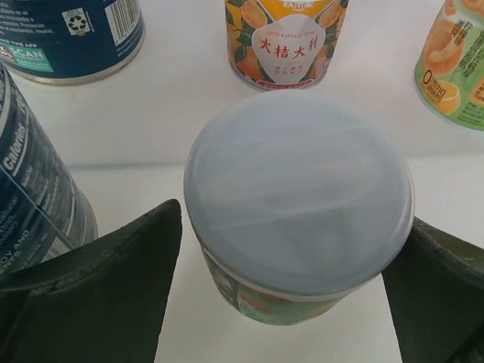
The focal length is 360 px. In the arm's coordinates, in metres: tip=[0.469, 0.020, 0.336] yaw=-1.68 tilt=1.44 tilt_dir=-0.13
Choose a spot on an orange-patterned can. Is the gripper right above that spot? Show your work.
Orange-patterned can: at (285, 7)
Going straight down, the gripper lands at: (276, 209)
Gap right in the image ≈ 0.001 m
Gap up in the image ≈ 0.085 m
Image right, in the arm's axes = (cos(yaw), sin(yaw)) = (cos(-1.68), sin(-1.68)) = (-0.109, -0.994)
Image up, in the arm's axes = (-sin(yaw), cos(yaw)) = (0.994, -0.109)
Move = gap right · image right + gap up · image up = 0.001 · (-0.109, -0.994) + 0.085 · (0.994, -0.109) = (0.084, -0.010) m
New position = tip + move = (0.469, 0.020) + (0.084, -0.010) = (0.553, 0.010) m
Length of the move = √(0.084² + (-0.010)²) = 0.085 m
Lined up (within 0.02 m)? 0.085 ≥ 0.02, so no
